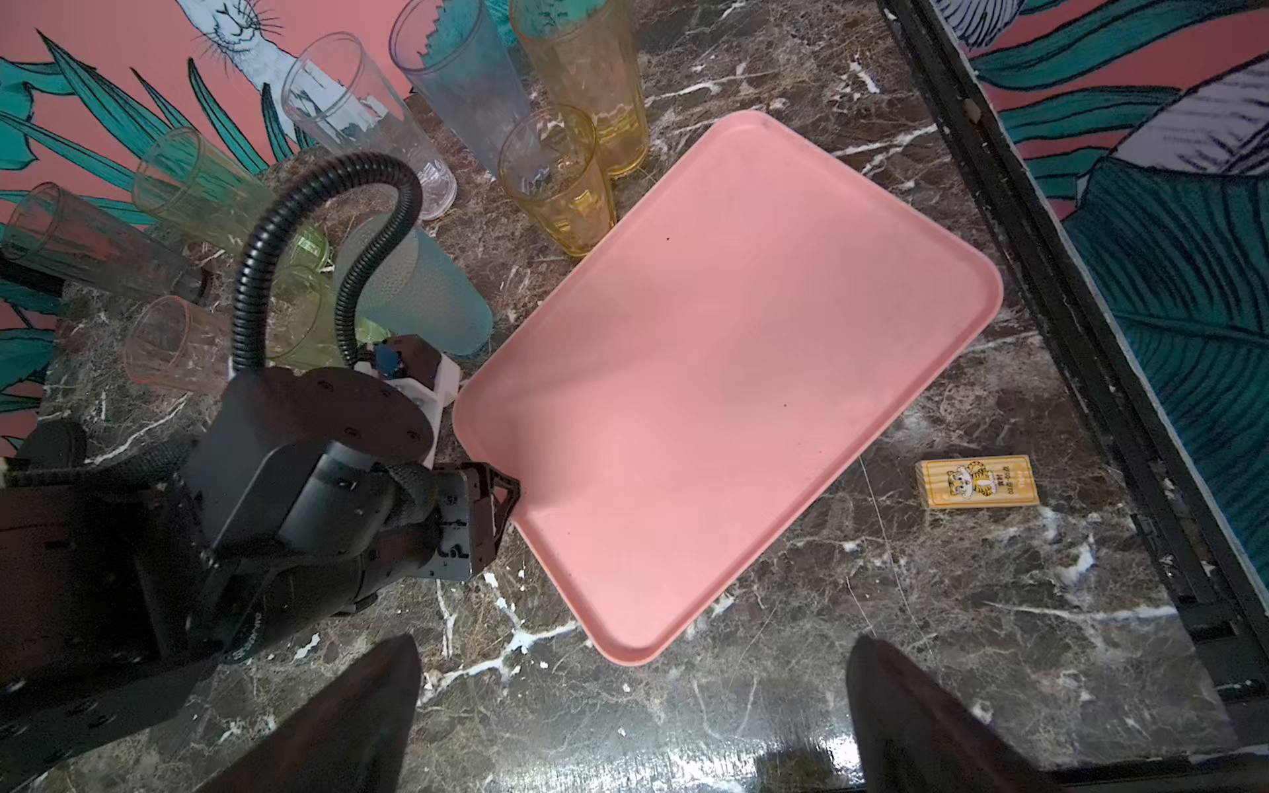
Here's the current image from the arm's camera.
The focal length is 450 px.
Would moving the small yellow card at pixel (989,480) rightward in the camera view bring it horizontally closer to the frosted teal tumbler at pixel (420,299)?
no
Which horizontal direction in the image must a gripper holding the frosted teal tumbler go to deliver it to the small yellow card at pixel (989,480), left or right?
right
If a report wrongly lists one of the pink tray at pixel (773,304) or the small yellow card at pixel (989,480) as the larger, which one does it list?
the small yellow card
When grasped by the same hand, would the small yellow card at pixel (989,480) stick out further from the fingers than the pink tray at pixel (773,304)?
no
